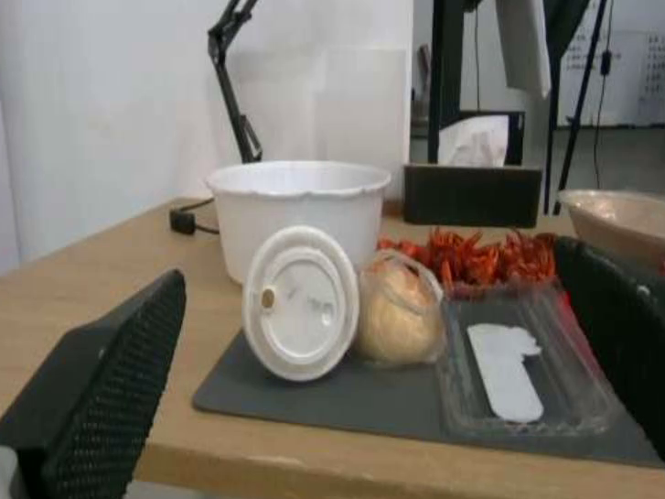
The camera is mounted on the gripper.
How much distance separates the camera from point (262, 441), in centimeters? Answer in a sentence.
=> From the lens, point (262, 441) is about 28.4 centimetres away.
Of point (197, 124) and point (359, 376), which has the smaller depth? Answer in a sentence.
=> Depth-wise, of point (197, 124) and point (359, 376), the nearer is point (359, 376).
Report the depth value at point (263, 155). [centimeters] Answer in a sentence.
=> The distance from the camera to point (263, 155) comes out to 91.0 centimetres.
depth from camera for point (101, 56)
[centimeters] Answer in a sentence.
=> Point (101, 56) has a depth from the camera of 92.6 centimetres.
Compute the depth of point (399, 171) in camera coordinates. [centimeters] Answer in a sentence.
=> In camera coordinates, point (399, 171) has a depth of 83.7 centimetres.
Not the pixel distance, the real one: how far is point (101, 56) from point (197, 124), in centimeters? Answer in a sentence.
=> A straight line from point (101, 56) to point (197, 124) would be 23.4 centimetres long.
